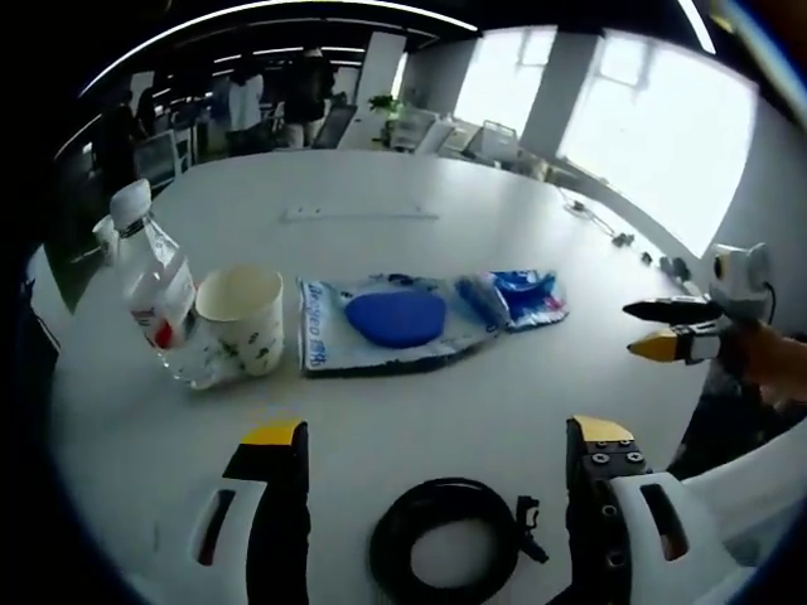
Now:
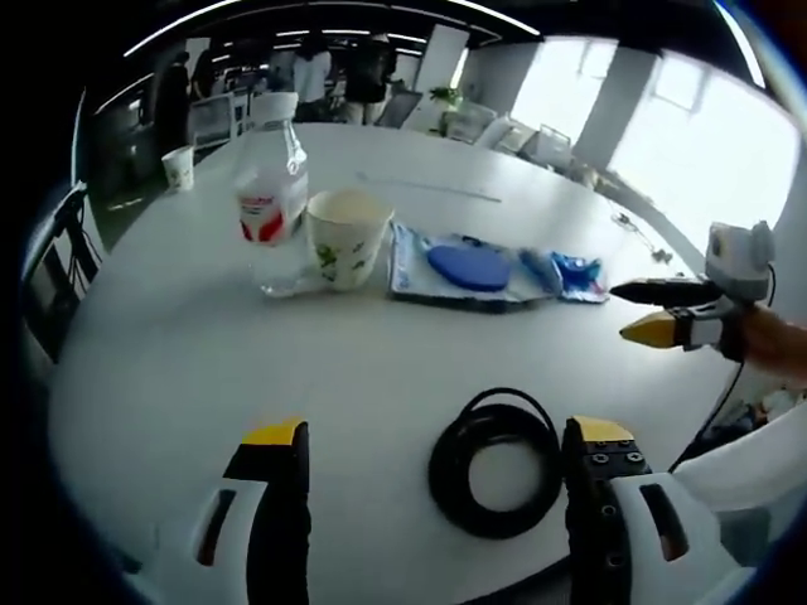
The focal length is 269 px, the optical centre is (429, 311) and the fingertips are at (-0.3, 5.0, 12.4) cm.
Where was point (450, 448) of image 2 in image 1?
[388, 537]
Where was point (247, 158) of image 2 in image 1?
[125, 266]
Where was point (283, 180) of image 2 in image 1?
[156, 288]
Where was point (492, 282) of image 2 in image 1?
[423, 332]
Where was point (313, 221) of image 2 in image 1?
[202, 318]
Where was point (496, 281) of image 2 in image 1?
[428, 330]
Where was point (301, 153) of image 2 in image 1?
[168, 250]
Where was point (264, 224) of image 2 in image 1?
[156, 333]
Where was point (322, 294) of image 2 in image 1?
[240, 381]
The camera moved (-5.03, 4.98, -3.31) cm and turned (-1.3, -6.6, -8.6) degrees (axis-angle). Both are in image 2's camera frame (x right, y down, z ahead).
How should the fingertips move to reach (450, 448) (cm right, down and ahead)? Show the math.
Same point in image 1: (388, 537)
Lens distortion: too large to triangulate
Depth by eye ~ 17.1 cm
Right of the camera ~ 1.5 cm
Down from the camera ~ 9.6 cm
From the fingertips = (right, down, depth) - fingertips = (1.5, 9.6, 17.1) - (-0.3, 5.0, 12.4) = (1.8, 4.6, 4.7) cm
Between the fingers? no
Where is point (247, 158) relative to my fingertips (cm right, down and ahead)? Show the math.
Same point in image 1: (125, 266)
Lens distortion: too large to triangulate
Depth by eye ~ 13.2 cm
Right of the camera ~ -12.7 cm
Down from the camera ~ -10.7 cm
From the fingertips = (right, down, depth) - fingertips = (-12.7, -10.7, 13.2) - (-0.3, 5.0, 12.4) = (-12.4, -15.7, 0.8) cm
Between the fingers? no
